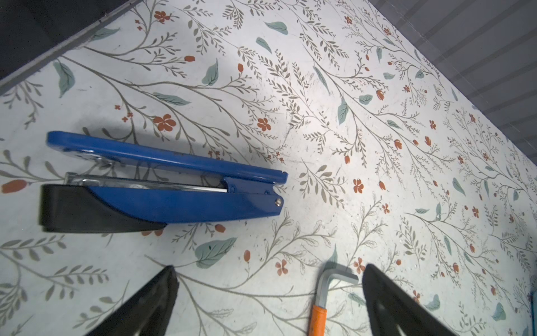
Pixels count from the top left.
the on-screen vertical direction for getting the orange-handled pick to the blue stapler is up
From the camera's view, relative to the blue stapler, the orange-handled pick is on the right.
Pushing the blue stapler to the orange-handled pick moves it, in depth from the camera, farther
